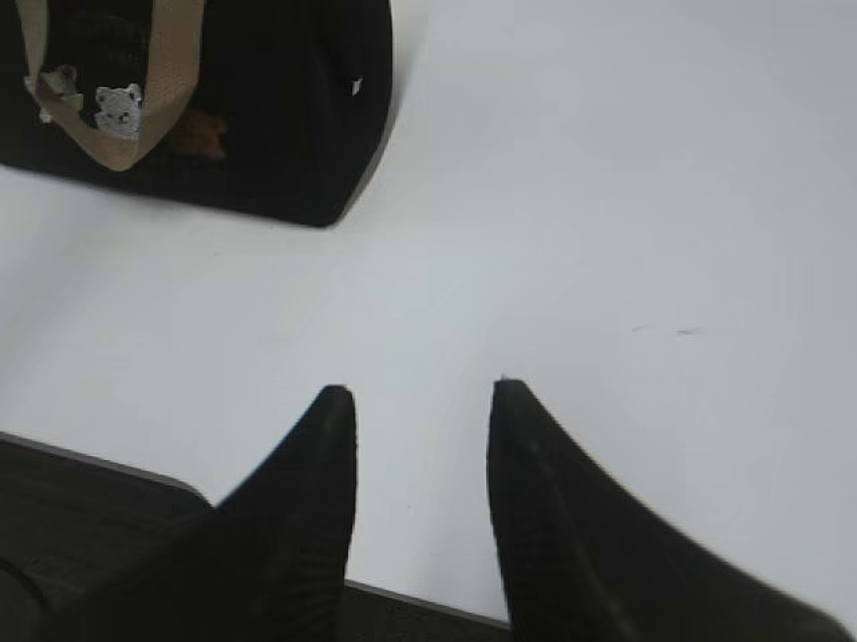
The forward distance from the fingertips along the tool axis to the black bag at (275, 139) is 12.1 inches.
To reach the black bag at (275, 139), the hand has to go left.
